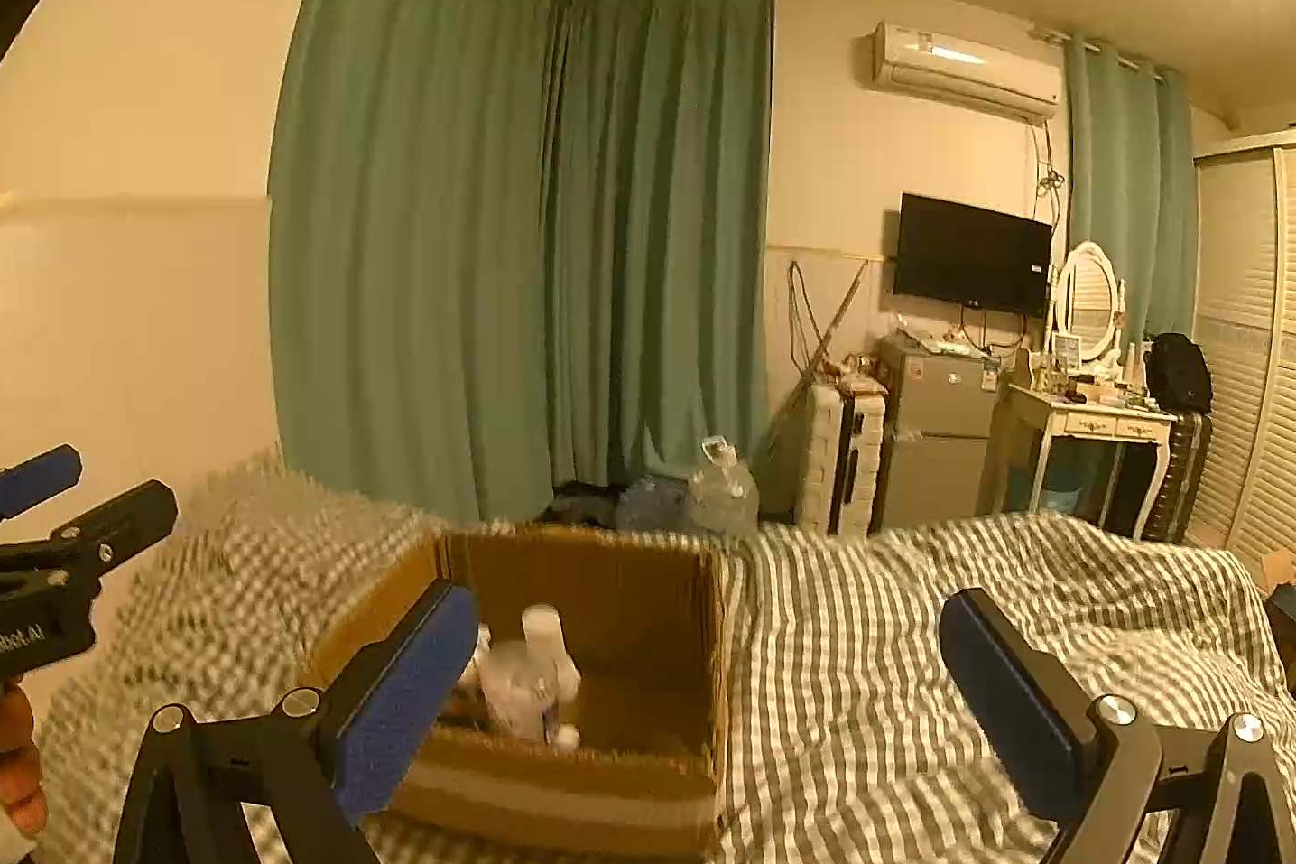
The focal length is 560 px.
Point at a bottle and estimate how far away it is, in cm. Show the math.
Location: (723, 498)
Opposite edges: (689, 487), (756, 487)
Size in the image = 756 - 689 = 67 px
Actual size ≈ 23.3 cm
Distance from the camera = focal length * actual size / size in the image = 560 * 23.3 / 67 = 194.7 cm
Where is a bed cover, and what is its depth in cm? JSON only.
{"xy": [879, 837], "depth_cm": 29.4}
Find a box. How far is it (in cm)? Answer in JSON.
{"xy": [638, 788], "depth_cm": 25.6}
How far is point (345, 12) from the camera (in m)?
0.75
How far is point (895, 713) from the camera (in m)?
0.44
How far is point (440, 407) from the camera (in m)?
1.51
